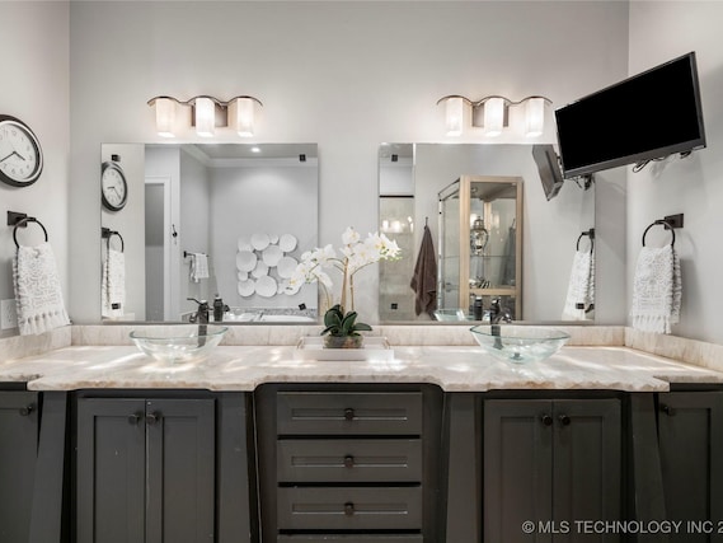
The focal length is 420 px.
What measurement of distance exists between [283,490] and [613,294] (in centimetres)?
198

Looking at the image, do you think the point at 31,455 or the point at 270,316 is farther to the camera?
the point at 270,316

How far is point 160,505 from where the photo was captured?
5.27 ft

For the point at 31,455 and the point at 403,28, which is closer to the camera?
the point at 31,455

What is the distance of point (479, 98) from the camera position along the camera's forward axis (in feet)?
7.61

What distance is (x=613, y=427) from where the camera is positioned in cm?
167

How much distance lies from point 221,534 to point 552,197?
7.32 ft

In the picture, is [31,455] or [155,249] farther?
[155,249]

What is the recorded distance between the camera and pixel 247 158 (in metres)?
2.28

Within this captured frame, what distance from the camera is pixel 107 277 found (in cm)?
225

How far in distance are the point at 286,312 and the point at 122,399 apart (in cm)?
91

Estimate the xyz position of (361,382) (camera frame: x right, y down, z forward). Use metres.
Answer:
(0.00, 0.44, 1.67)

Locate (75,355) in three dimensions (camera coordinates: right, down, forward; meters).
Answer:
(-1.40, 0.41, 2.00)

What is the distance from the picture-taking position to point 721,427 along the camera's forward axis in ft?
5.59

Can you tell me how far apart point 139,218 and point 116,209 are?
0.14 meters

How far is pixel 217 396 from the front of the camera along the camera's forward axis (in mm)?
1623

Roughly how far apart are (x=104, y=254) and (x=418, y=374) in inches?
71.3

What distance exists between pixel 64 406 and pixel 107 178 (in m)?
1.24

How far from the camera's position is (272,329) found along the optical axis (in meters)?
2.28

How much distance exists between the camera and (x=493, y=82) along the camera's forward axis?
91.4 inches

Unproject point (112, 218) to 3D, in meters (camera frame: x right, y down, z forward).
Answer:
(-1.37, -0.29, 2.26)
